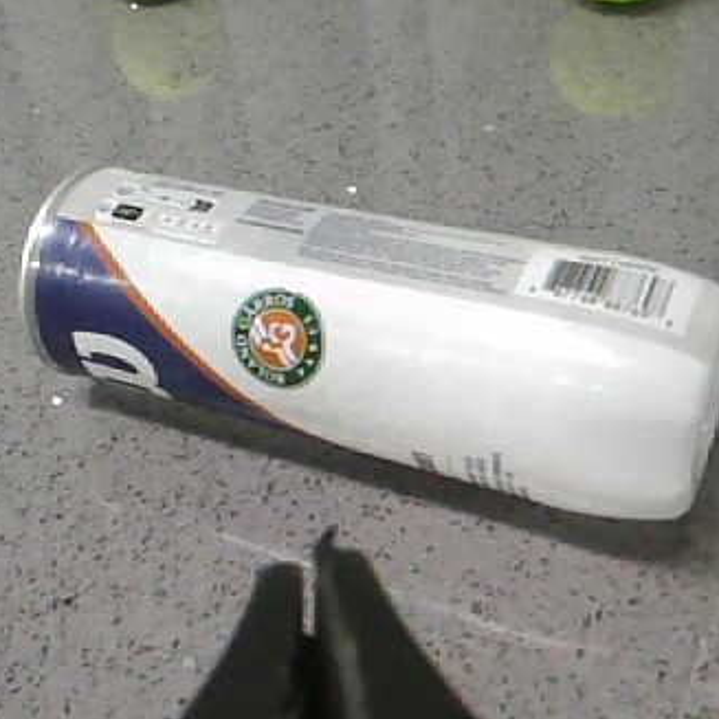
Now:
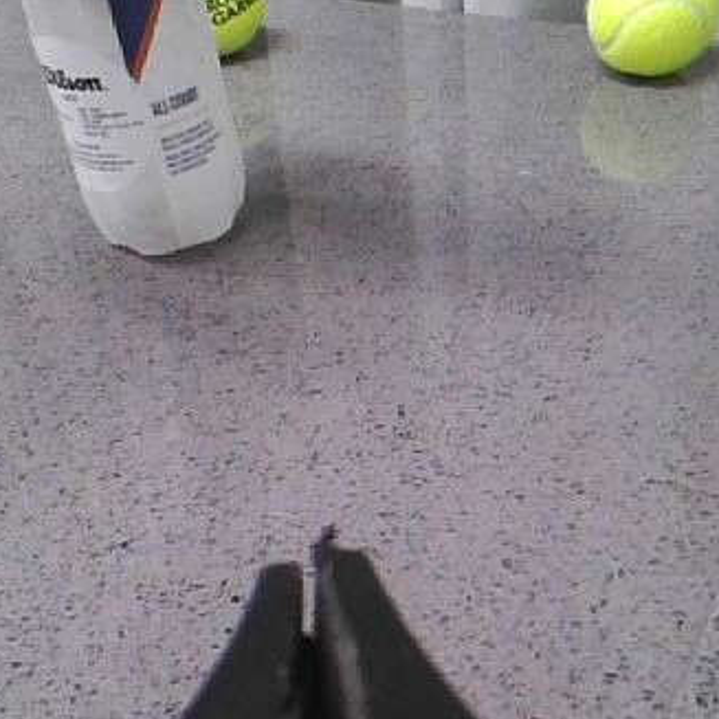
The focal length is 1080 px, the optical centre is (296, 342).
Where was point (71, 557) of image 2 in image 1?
[12, 618]
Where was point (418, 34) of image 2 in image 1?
out of view
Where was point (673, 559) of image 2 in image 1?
[654, 597]
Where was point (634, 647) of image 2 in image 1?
[613, 705]
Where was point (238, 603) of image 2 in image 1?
[192, 669]
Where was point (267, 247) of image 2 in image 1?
hidden
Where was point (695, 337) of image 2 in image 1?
hidden
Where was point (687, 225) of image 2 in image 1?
[664, 185]
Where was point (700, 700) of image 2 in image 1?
out of view
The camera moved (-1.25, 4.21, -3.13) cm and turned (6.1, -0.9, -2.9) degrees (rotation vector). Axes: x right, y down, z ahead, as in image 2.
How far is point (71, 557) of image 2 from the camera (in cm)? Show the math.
Match in image 1: (12, 618)
Lens distortion: small
Corrected for the turn = (12, 618) rotated by (-6.1, 0.9, 2.9) degrees = (4, 728)
Shift in y = 728 - 557 = 171 px
Pixels from centre = 728 - 342 = 386 px
Depth = (focal length · move down - pixels from centre · move ahead) / shift = (1080 · 4.21 - 386 · (-3.13)) / 171 = (4546.8 - (-1208.18)) / 171 = 5754.98 / 171 = 33.7 cm
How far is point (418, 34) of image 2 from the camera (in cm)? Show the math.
Match in image 1: out of view, so can't triangulate
Depth by eye ≈ 70.2 cm
